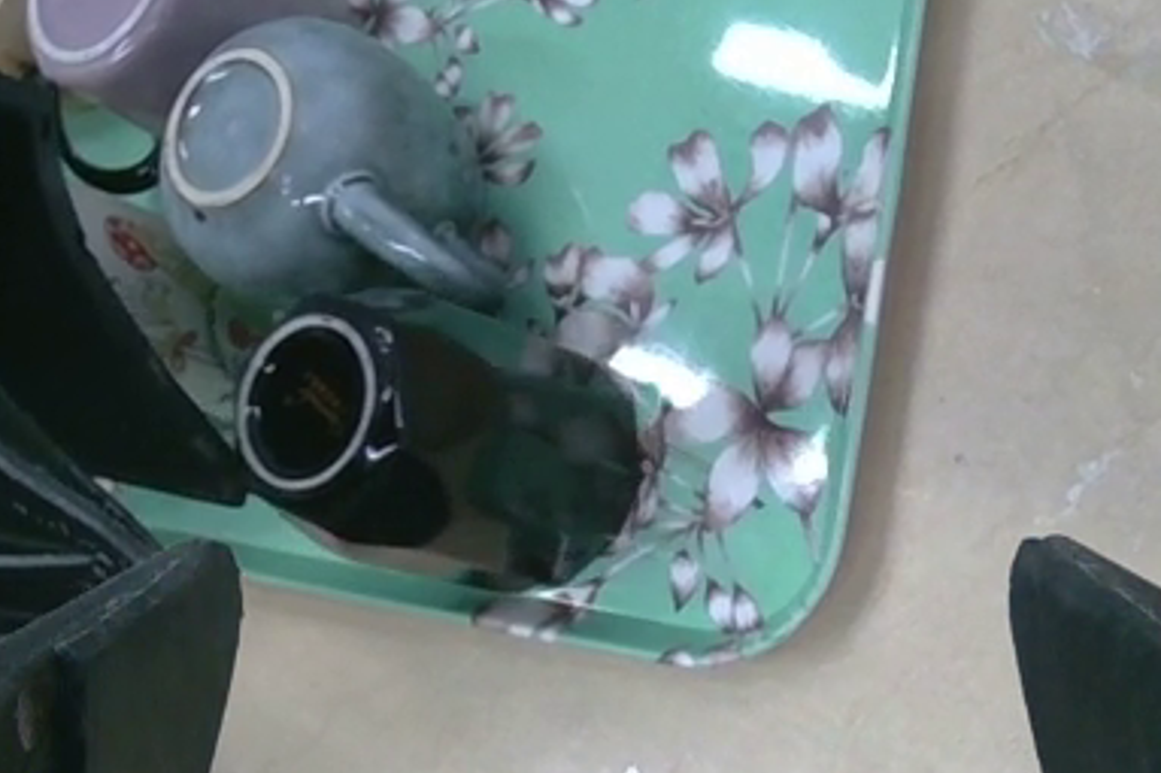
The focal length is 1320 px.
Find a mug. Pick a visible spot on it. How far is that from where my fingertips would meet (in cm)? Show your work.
Where the fingertips would meet: pixel (622, 562), depth ≈ 15.0 cm
Mug: pixel (322, 192), depth ≈ 40.3 cm
Ahead = object depth - fingertip depth = 40.3 - 15.0 = 25.3 cm
Right of the fingertips ≈ -9.4 cm
Down from the fingertips ≈ -8.7 cm
Straight-line distance = √(ahead² + right² + down²) = √(25.3² + (-9.4)² + (-8.7)²) = 28.4 cm
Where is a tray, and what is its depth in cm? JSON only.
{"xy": [671, 56], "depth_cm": 44.7}
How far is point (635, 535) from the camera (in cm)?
42.0
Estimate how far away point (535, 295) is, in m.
0.45
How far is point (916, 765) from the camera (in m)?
0.37
